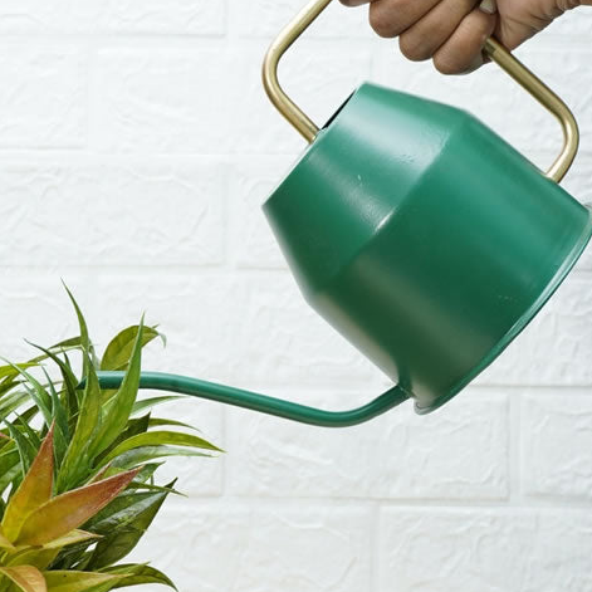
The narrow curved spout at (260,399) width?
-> 0.9 centimetres
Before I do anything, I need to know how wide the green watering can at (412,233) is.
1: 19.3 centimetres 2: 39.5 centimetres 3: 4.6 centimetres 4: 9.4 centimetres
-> 1
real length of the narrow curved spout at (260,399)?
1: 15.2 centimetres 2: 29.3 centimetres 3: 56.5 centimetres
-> 1
